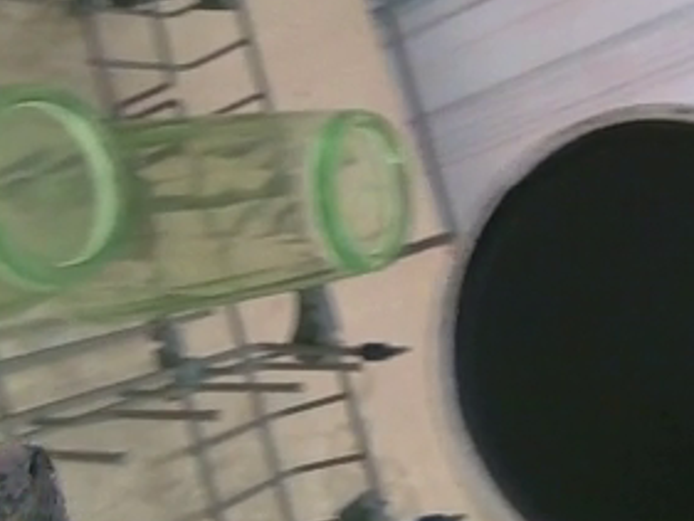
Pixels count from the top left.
depth from camera for point x=225, y=324
Give it in centimeters. Digits only. 51.6
For point x=487, y=117 and point x=13, y=213, whose distance to the camera is larger? point x=487, y=117
Is point x=107, y=11 or point x=465, y=35 the nearer one? point x=107, y=11
From this vantage point, how far off is point x=314, y=13, in centimeters? Digits only. 70.9
Estimate depth: point x=398, y=453. Give it in centimeters. Digits only. 64.3
Could you tell me how far apart point x=398, y=453 and point x=465, y=35 really are, in centimeters? Digits only. 35.8
